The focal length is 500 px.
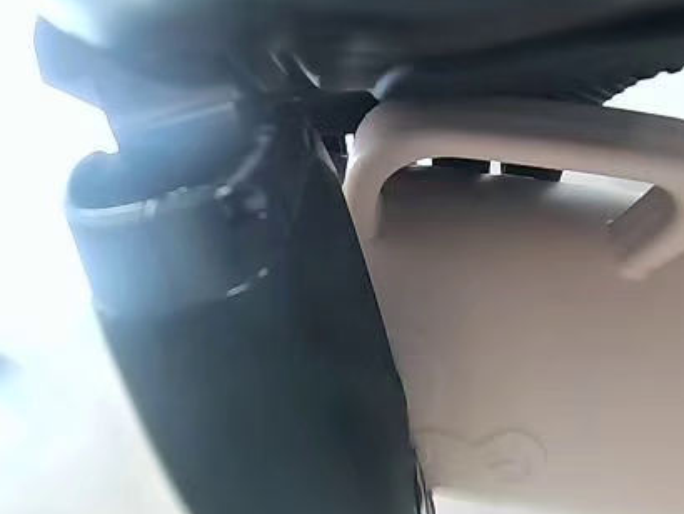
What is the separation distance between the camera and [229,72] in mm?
56

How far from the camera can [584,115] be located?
66 millimetres

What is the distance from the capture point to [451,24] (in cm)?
5.0

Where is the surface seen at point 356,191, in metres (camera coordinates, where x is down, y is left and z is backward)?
(-0.010, -0.002, -0.075)

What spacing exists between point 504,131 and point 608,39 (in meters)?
0.017

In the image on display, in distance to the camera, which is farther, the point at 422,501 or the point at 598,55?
the point at 422,501

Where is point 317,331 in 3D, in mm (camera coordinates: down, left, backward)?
(9, 3, -61)

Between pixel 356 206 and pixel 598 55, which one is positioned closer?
pixel 598 55

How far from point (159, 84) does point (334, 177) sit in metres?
0.022

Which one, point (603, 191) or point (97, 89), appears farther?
point (603, 191)

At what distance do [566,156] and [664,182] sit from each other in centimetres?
1.5

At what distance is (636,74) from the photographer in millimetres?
60

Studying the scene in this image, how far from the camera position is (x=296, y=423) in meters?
0.062

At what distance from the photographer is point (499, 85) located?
0.207 ft

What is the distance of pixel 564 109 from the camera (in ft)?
0.218

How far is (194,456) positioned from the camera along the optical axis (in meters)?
0.063

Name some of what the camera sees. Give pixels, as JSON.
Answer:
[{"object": "beige mug", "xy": [571, 344]}]

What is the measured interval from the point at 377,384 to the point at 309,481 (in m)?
0.015
